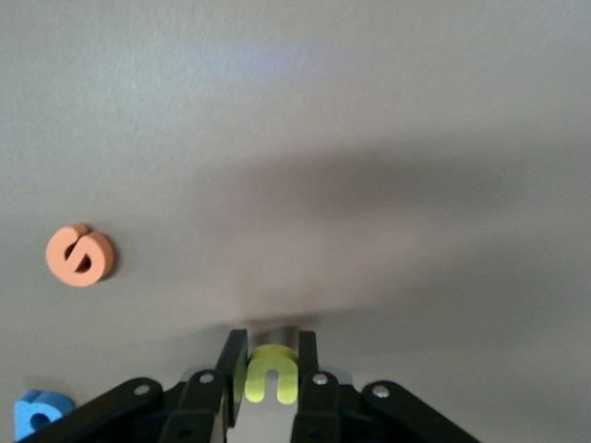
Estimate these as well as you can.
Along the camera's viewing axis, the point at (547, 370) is 17.1cm out.
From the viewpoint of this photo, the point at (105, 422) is 9.7cm away.
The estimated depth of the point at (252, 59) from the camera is 13.9cm.
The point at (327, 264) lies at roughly 15.9cm from the camera.
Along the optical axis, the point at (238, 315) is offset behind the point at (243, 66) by 2.7cm.
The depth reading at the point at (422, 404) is 10.3cm.
